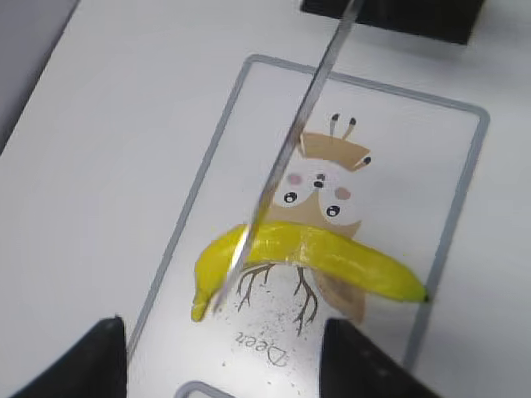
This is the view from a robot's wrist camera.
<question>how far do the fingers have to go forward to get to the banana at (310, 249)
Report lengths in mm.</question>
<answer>252 millimetres</answer>
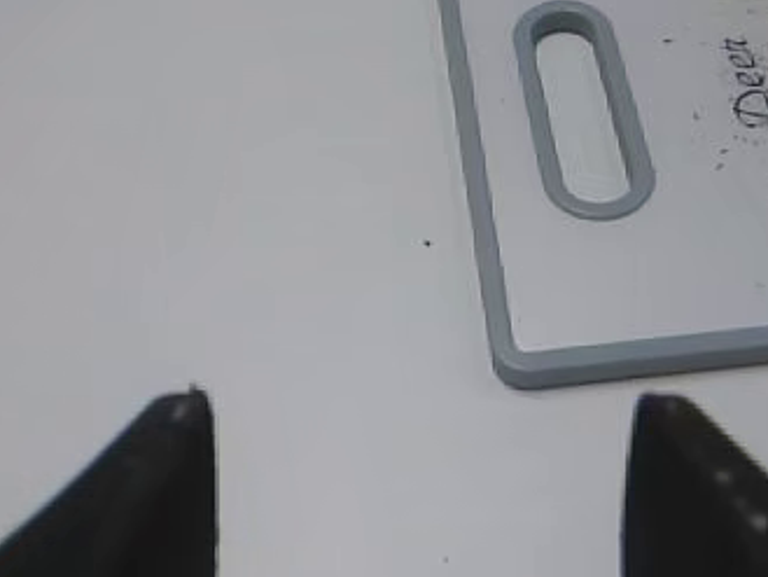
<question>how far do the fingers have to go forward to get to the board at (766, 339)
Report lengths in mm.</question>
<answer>228 millimetres</answer>
